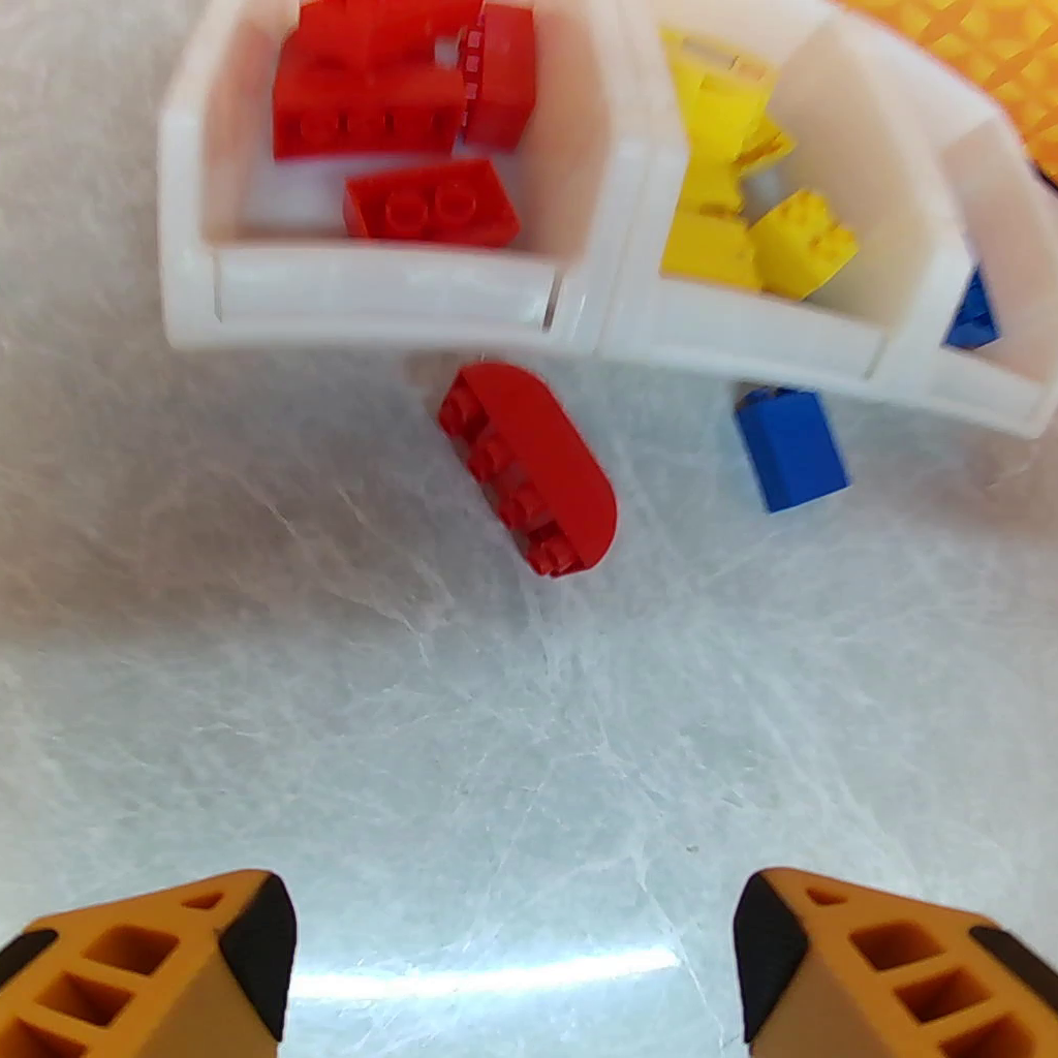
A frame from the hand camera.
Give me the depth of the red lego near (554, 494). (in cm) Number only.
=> 18.2
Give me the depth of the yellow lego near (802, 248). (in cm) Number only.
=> 20.5
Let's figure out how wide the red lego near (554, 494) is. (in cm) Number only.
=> 3.0
